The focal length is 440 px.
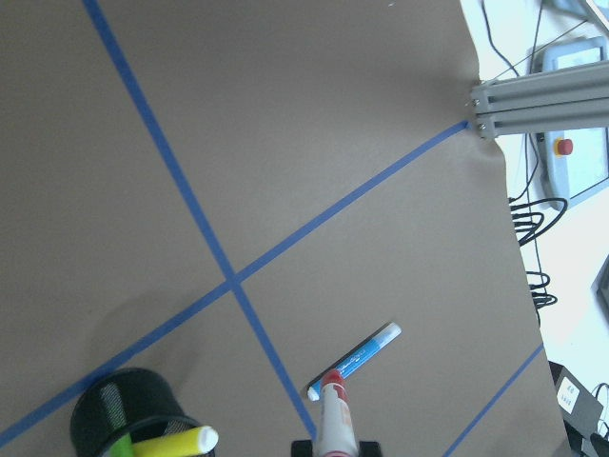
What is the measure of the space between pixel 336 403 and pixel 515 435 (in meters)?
0.66

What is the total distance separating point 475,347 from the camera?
0.62 metres

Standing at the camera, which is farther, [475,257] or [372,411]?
[475,257]

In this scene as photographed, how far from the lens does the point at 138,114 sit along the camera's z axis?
1.165 ft

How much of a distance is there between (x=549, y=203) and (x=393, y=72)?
0.54 m

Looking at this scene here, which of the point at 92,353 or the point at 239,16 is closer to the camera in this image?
the point at 92,353

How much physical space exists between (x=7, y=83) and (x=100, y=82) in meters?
0.06

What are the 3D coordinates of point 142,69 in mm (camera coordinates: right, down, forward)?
(-130, -129, 353)

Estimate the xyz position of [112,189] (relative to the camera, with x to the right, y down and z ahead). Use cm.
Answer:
(-15.3, -3.2, 35.2)

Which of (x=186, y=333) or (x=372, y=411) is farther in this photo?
(x=372, y=411)

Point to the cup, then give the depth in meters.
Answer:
(115, 414), 0.310 meters

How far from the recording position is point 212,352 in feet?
1.35

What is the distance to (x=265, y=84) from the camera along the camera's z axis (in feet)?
1.34

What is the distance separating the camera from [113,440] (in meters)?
0.29

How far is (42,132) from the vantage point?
32.2 cm

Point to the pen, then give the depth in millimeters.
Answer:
(333, 423), 165 millimeters

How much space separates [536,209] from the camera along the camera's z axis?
828 mm

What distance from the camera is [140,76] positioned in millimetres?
353

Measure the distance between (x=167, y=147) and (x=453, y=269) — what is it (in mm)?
390
